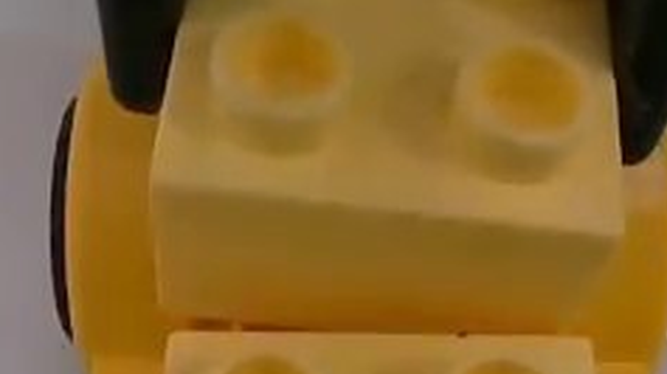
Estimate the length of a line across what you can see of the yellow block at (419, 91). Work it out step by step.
Physical size: about 3.3 cm
Edge pixels: (171, 72), (614, 107)
Size in pixels = sqrt((614 - 171)^2 + (107 - 72)^2) = 444 px
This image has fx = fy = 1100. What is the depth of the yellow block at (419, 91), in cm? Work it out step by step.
Depth = focal length * physical size / size in pixels = 1100 * 3.3 / 444 = 8.2 cm
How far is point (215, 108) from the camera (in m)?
0.080
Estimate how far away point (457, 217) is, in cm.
7.9
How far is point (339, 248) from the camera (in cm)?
8.1
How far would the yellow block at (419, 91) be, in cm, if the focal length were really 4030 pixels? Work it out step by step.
Depth = focal length * physical size / size in pixels = 4030 * 3.3 / 444 = 30.0 cm
